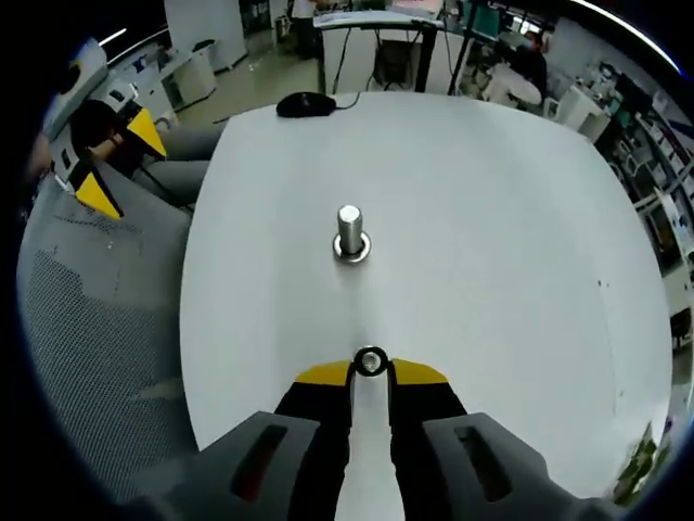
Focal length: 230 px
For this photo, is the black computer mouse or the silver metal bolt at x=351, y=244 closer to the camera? silver metal bolt
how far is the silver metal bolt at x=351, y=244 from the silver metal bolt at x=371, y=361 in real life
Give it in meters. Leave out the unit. 0.103
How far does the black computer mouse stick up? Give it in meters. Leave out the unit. 0.033
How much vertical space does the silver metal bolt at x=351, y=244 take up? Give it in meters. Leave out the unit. 0.066
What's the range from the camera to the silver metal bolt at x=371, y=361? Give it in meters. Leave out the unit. 0.125
